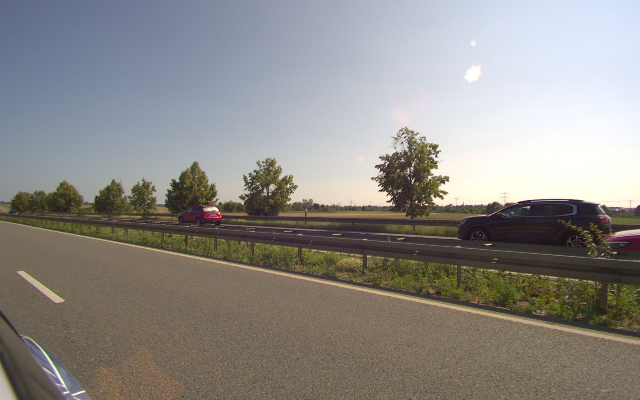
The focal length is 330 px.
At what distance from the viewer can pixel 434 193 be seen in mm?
20922

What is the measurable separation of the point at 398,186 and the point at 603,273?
16.7 meters

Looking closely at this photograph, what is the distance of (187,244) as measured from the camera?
41.5 feet

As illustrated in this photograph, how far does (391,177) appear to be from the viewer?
67.9ft

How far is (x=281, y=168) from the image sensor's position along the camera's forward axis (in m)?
32.7

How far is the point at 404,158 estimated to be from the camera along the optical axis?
22.0 metres

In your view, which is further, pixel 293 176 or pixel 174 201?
pixel 174 201

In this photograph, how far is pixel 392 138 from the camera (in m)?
22.8

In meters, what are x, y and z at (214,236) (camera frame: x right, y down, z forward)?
(-3.21, 1.15, 10.56)

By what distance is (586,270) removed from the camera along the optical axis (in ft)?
14.9

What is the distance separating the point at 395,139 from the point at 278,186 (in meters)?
13.2

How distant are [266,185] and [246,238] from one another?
73.8 ft

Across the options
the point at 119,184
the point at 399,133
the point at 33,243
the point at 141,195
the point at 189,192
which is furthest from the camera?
the point at 119,184

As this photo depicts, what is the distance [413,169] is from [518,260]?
776 inches

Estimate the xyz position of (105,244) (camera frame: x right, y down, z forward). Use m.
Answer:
(-8.10, 1.72, 12.86)

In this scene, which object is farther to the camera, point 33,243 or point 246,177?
point 246,177

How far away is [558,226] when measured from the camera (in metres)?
10.2

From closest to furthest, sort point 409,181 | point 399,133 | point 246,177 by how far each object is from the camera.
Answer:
1. point 409,181
2. point 399,133
3. point 246,177

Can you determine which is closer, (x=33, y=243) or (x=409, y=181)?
(x=33, y=243)

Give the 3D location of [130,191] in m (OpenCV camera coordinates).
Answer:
(-28.25, -1.16, 50.91)

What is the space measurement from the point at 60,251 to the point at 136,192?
44.9 meters

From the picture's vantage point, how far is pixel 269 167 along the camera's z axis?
33.4 metres

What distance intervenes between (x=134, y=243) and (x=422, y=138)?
60.5 feet
